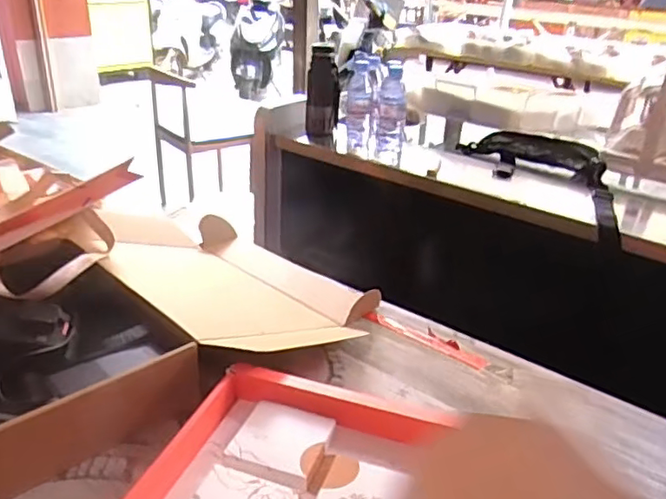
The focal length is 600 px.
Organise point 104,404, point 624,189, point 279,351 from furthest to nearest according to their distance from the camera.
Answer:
point 624,189 > point 279,351 > point 104,404

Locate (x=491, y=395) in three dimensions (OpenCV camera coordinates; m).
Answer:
(0.198, 0.181, 0.743)

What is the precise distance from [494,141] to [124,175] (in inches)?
34.12

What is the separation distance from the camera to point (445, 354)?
82.2 centimetres

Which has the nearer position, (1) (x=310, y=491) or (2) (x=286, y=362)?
(1) (x=310, y=491)

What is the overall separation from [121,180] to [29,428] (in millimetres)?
428

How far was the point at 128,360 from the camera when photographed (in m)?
0.679

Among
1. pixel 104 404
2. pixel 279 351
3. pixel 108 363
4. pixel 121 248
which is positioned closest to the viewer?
pixel 104 404

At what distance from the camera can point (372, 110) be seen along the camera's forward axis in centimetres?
135.4

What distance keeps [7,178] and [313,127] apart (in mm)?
687

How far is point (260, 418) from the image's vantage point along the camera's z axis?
0.609 meters

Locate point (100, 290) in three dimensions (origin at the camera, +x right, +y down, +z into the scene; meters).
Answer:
(-0.323, 0.057, 0.822)

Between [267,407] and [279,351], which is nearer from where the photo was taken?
[267,407]

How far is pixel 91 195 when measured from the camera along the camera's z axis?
2.834 feet

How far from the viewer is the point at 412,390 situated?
0.743 m

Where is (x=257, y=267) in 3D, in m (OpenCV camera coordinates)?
(-0.134, 0.032, 1.053)

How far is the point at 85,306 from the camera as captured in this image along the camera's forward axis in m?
0.809

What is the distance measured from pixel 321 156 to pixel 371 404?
89.6 centimetres

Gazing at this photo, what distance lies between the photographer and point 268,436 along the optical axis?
580 mm

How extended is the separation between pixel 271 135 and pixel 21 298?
2.737ft

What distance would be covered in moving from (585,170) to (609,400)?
0.689 metres

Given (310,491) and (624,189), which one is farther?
(624,189)

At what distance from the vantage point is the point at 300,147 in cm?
144.8
